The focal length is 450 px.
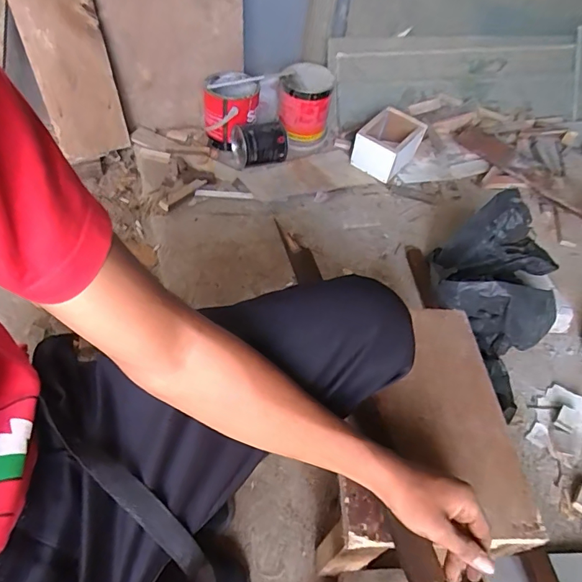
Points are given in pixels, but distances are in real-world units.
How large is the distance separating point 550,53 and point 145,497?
1.804 m

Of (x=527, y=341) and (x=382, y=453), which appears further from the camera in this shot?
(x=527, y=341)

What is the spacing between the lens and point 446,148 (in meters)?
1.419

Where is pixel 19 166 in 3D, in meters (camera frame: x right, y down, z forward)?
(-0.140, -0.064, 0.226)

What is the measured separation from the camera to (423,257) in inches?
41.79

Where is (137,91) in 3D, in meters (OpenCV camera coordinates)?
(-0.416, -0.538, 1.204)

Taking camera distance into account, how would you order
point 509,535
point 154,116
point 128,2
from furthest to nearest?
1. point 154,116
2. point 128,2
3. point 509,535

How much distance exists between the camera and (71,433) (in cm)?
37.2

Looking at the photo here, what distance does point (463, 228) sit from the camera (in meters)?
0.925

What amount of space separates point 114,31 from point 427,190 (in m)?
0.892

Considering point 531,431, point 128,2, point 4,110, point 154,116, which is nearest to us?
point 4,110

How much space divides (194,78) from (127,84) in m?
0.198

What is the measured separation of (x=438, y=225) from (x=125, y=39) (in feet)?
2.993

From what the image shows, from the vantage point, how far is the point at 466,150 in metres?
1.380

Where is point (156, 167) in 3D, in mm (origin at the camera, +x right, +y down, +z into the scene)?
(-362, -331, 1191)

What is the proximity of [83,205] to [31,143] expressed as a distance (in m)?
0.049

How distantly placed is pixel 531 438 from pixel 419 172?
0.767 m

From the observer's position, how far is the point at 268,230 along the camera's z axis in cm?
106.5

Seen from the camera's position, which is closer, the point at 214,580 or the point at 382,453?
the point at 382,453

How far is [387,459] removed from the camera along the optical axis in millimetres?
432

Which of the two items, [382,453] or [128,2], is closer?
[382,453]

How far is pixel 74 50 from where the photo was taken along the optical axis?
105.7cm

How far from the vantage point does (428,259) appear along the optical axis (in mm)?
1082
